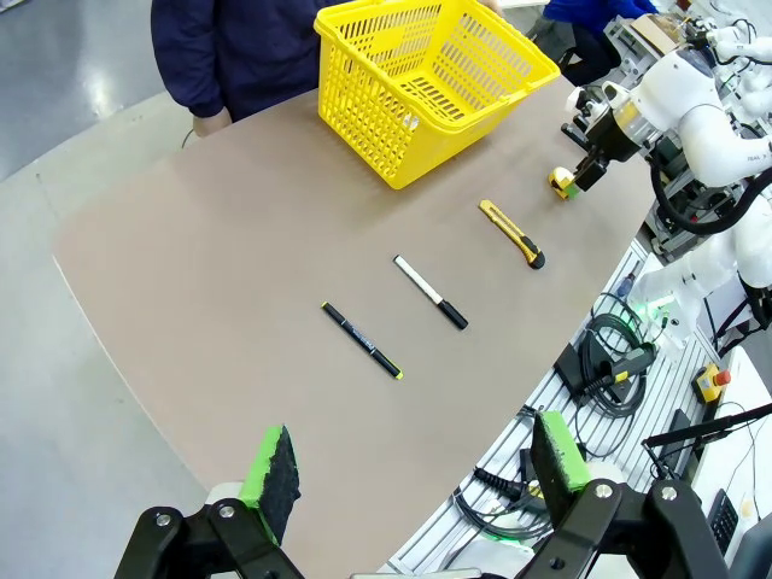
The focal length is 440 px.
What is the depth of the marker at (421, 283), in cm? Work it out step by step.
Actual size ≈ 13.7 cm
Opposite edges: (395, 257), (465, 327)
Apparent size = √((465 - 395)² + (327 - 257)²) = 99 px
Distance = focal length · actual size / apparent size = 440 · 13.7 / 99 = 60.9 cm
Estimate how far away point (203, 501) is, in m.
1.16
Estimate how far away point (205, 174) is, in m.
0.56
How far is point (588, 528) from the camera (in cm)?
7.8
